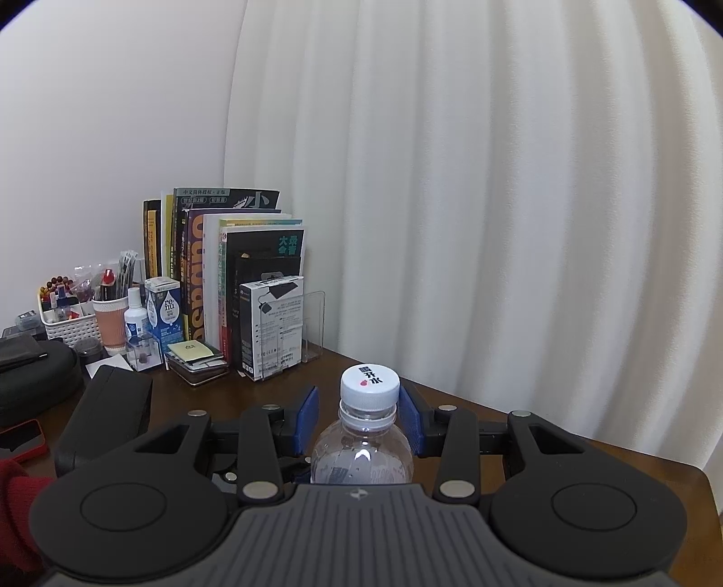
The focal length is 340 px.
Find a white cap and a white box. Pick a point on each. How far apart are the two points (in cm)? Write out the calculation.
White cap: at (370, 388), depth ~ 15.9 cm
White box: at (272, 304), depth ~ 48.3 cm
Offset in the image plane ~ 14.1 cm
Depth offset = 48.3 - 15.9 = 32.4 cm
Straight-line distance = sqrt(offset in the image plane**2 + depth offset**2) = sqrt(14.1**2 + 32.4**2) = 35.3 cm
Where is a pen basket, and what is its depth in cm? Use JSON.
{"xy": [84, 327], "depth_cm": 48.8}
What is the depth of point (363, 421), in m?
0.160
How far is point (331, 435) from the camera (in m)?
0.170
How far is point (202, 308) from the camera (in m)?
0.540
